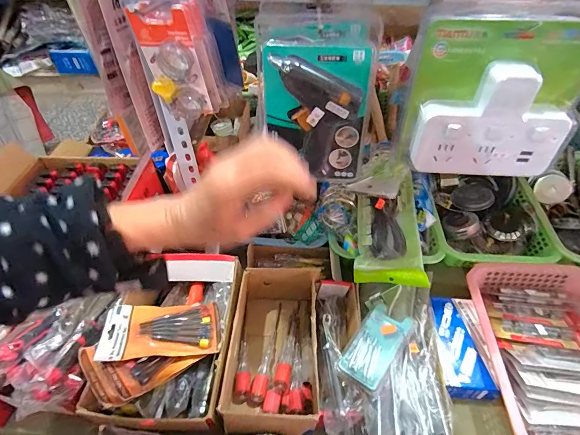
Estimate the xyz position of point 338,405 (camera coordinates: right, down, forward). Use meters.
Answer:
(0.066, 0.254, 0.467)

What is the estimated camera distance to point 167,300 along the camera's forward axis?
62.0 cm

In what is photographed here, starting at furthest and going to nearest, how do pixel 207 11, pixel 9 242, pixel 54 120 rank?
pixel 54 120 → pixel 207 11 → pixel 9 242

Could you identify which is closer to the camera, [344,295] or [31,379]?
[31,379]

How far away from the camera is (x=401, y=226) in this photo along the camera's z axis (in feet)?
2.020

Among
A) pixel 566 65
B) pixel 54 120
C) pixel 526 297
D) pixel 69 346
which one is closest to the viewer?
pixel 566 65

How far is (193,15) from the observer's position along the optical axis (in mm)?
366

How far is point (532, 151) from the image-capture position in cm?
36.0

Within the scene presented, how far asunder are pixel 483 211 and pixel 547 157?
432 mm

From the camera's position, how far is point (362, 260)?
1.932 ft

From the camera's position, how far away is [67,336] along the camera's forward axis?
48.7 cm

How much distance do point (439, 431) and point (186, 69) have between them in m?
0.542

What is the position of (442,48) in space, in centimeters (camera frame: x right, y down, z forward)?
(14.6, -16.3, 33.2)

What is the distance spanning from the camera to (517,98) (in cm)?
32.2

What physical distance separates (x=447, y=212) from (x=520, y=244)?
148 millimetres

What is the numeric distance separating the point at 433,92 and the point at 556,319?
480 millimetres

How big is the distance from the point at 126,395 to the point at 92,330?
14.6cm

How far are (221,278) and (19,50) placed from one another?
6.561 feet

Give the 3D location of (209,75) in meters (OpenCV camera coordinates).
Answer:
(-0.097, -0.171, 0.416)

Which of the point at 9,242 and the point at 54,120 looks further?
the point at 54,120

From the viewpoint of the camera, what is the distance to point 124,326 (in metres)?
0.521

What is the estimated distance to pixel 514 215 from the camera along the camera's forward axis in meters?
0.667

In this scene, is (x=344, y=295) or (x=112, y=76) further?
(x=344, y=295)
